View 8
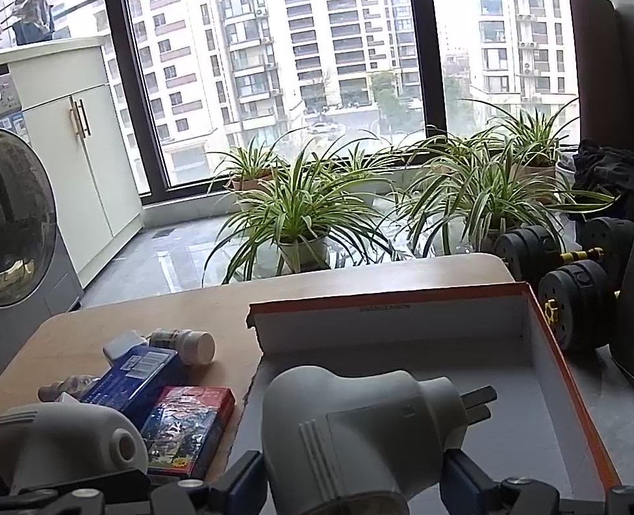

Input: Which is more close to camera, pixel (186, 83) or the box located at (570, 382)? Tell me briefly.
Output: The box located at (570, 382) is in front.
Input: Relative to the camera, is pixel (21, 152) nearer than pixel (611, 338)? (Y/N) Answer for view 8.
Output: N
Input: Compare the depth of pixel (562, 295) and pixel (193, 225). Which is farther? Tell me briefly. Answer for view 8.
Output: I'd go with pixel (193, 225).
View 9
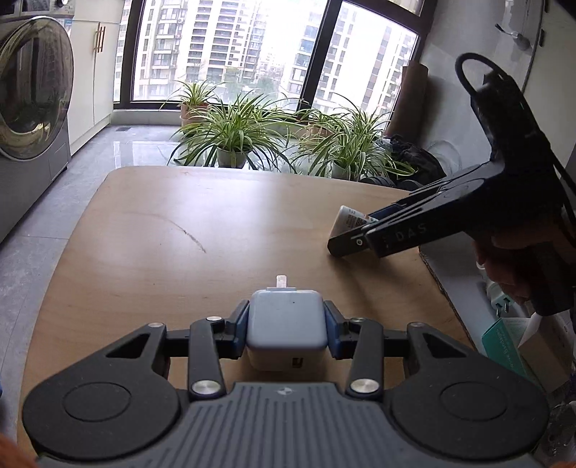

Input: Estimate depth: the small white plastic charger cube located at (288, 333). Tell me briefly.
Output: Around 0.12 m.
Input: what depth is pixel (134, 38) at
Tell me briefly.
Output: That's 1.06 m.
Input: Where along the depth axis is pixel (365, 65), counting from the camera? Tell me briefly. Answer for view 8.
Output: It's about 1.83 m away.
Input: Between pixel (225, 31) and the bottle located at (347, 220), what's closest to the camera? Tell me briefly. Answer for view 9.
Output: The bottle located at (347, 220) is the nearer one.
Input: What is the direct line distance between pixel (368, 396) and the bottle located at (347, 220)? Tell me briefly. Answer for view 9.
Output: Looks like 0.19 m.
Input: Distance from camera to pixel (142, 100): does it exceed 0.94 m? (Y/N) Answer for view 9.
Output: Y
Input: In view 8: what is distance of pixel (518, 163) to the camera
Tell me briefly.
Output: Around 1.26 m.
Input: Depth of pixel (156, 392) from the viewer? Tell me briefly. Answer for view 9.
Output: The depth is 0.05 m.
